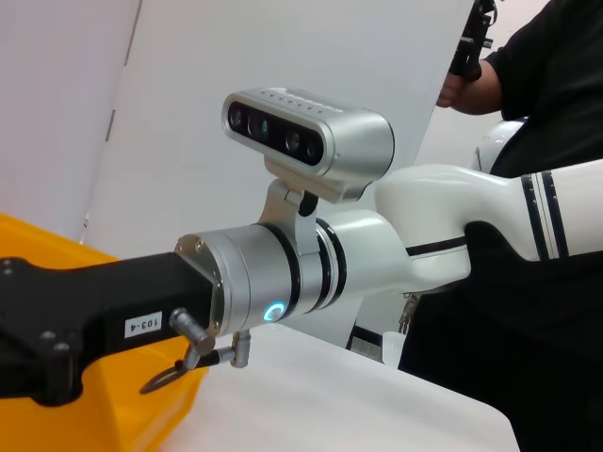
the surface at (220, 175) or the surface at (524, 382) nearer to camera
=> surface at (220, 175)
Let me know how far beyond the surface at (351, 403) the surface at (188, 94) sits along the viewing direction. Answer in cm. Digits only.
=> 12.7
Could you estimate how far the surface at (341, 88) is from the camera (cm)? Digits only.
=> 72.4
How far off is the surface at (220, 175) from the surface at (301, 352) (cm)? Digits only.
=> 25.5
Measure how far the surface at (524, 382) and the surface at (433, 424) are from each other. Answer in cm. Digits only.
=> 41.8
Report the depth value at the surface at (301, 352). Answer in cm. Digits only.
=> 70.0
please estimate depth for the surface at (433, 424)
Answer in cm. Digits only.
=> 63.2
